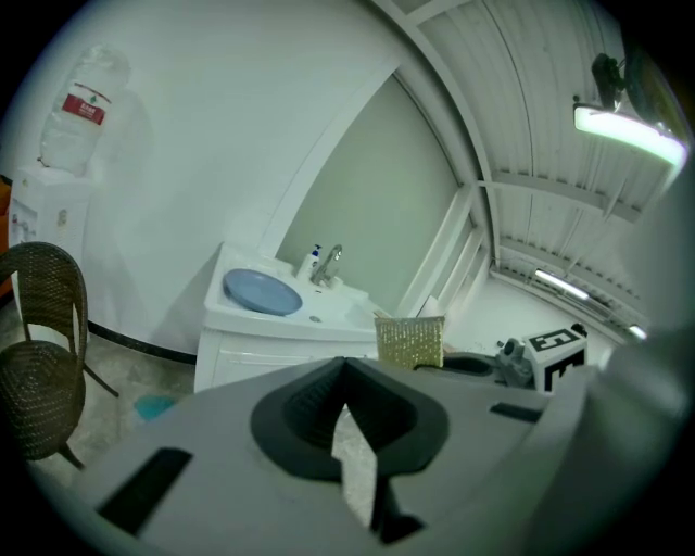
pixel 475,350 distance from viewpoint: 133.4 in
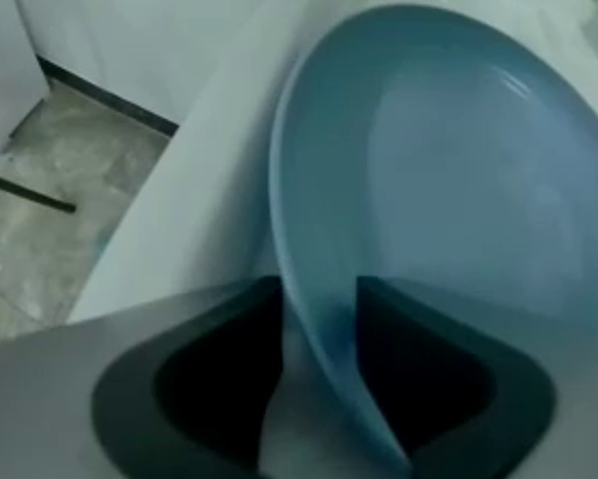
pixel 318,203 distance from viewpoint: 4.9 in
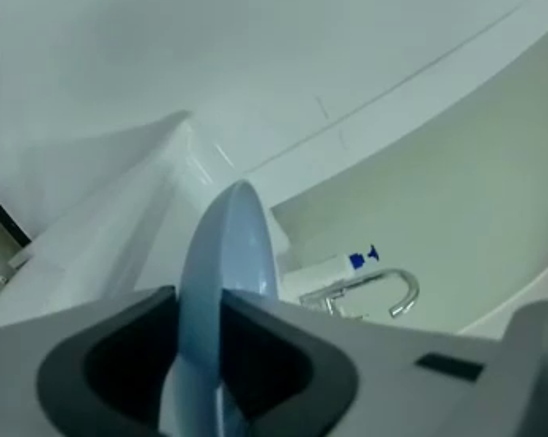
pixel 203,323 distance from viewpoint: 4.0 in
